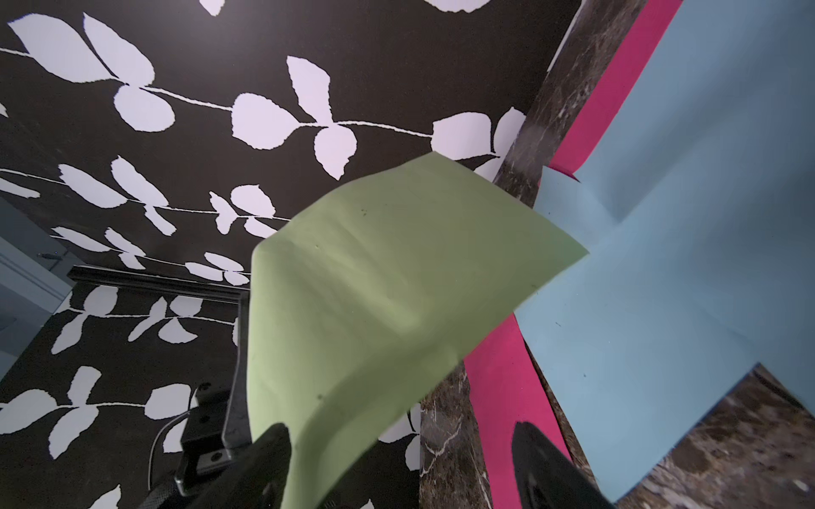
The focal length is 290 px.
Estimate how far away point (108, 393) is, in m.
0.641
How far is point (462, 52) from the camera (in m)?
0.322
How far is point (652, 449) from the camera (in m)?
0.155
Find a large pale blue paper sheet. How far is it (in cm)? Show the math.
Pixel: (686, 299)
Opposite edges: (665, 33), (665, 453)
Apparent span = 453 - 33 = 420 px
Actual span ~ 23.1 cm
Distance from the camera = focal length * actual span / apparent span = 290 * 23.1 / 420 = 15.9 cm
